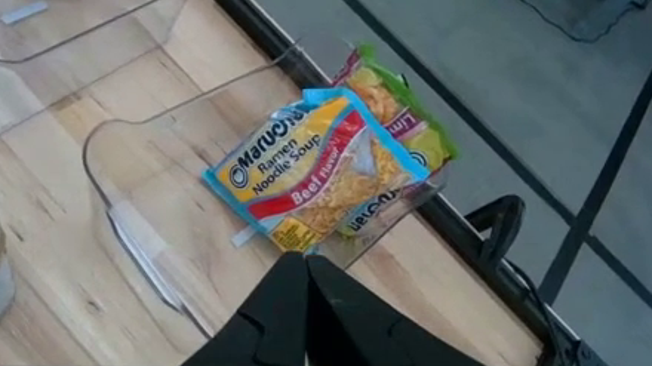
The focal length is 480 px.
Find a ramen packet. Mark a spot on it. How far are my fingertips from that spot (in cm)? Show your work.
Where the fingertips would meet: at (307, 273), depth ≈ 10.9 cm
Ramen packet: at (322, 159), depth ≈ 36.6 cm
Forward = object depth - fingertip depth = 36.6 - 10.9 = 25.7 cm
Right of the fingertips ≈ 3.6 cm
Down from the fingertips ≈ -4.3 cm
Total distance = √(forward² + right² + down²) = √(25.7² + 3.6² + (-4.3)²) = 26.3 cm
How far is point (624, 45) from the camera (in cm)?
287.3
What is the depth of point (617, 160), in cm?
231.0
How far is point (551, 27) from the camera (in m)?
2.64
